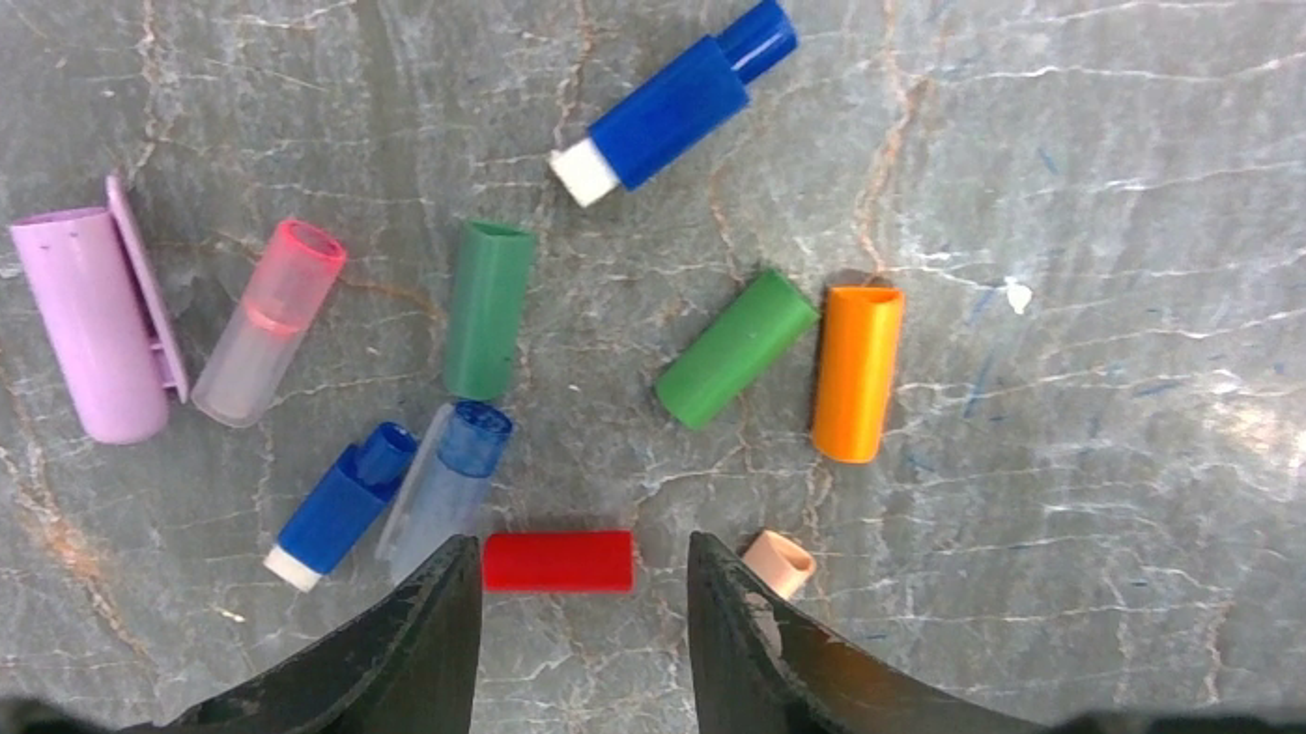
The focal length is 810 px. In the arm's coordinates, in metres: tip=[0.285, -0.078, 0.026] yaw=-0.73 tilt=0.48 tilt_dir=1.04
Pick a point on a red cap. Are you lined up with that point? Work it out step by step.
Red cap: at (557, 561)
Spot straight below the gripper: (592, 507)
Offset right in the image ≈ -0.006 m
Offset up in the image ≈ -0.008 m
Image right, in the arm's axes = (cos(yaw), sin(yaw)) = (cos(-0.73), sin(-0.73)) = (0.745, -0.667)
Image up, in the arm's axes = (-sin(yaw), cos(yaw)) = (0.667, 0.745)
Move = offset right × image right + offset up × image up = -0.006 × (0.745, -0.667) + (-0.008) × (0.667, 0.745) = (-0.010, -0.002) m
Target = tip + move = (0.285, -0.078) + (-0.010, -0.002) = (0.275, -0.080) m
Distance to move = √((-0.010)² + (-0.002)²) = 0.010 m
Lined up (within 0.02 m)? 0.010 < 0.02, so yes
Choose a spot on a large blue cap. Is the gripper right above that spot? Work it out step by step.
Large blue cap: at (671, 109)
Spot straight below the gripper: (592, 507)
Offset right in the image ≈ 0.013 m
Offset up in the image ≈ 0.075 m
Image right, in the arm's axes = (cos(yaw), sin(yaw)) = (cos(-0.73), sin(-0.73)) = (0.745, -0.667)
Image up, in the arm's axes = (-sin(yaw), cos(yaw)) = (0.667, 0.745)
Move = offset right × image right + offset up × image up = 0.013 × (0.745, -0.667) + 0.075 × (0.667, 0.745) = (0.060, 0.047) m
Target = tip + move = (0.285, -0.078) + (0.060, 0.047) = (0.345, -0.031) m
Distance to move = √(0.060² + 0.047²) = 0.076 m
Lined up (within 0.02 m)? 0.076 ≥ 0.02, so no
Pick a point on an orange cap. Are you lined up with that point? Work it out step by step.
Orange cap: at (856, 370)
Spot straight below the gripper: (592, 507)
Offset right in the image ≈ 0.048 m
Offset up in the image ≈ 0.032 m
Image right, in the arm's axes = (cos(yaw), sin(yaw)) = (cos(-0.73), sin(-0.73)) = (0.745, -0.667)
Image up, in the arm's axes = (-sin(yaw), cos(yaw)) = (0.667, 0.745)
Move = offset right × image right + offset up × image up = 0.048 × (0.745, -0.667) + 0.032 × (0.667, 0.745) = (0.057, -0.008) m
Target = tip + move = (0.285, -0.078) + (0.057, -0.008) = (0.342, -0.086) m
Distance to move = √(0.057² + (-0.008)²) = 0.058 m
Lined up (within 0.02 m)? 0.058 ≥ 0.02, so no
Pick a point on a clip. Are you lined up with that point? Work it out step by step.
Clip: at (98, 322)
Spot straight below the gripper: (592, 507)
Offset right in the image ≈ -0.080 m
Offset up in the image ≈ 0.043 m
Image right, in the arm's axes = (cos(yaw), sin(yaw)) = (cos(-0.73), sin(-0.73)) = (0.745, -0.667)
Image up, in the arm's axes = (-sin(yaw), cos(yaw)) = (0.667, 0.745)
Move = offset right × image right + offset up × image up = -0.080 × (0.745, -0.667) + 0.043 × (0.667, 0.745) = (-0.031, 0.085) m
Target = tip + move = (0.285, -0.078) + (-0.031, 0.085) = (0.254, 0.007) m
Distance to move = √((-0.031)² + 0.085²) = 0.090 m
Lined up (within 0.02 m)? 0.090 ≥ 0.02, so no
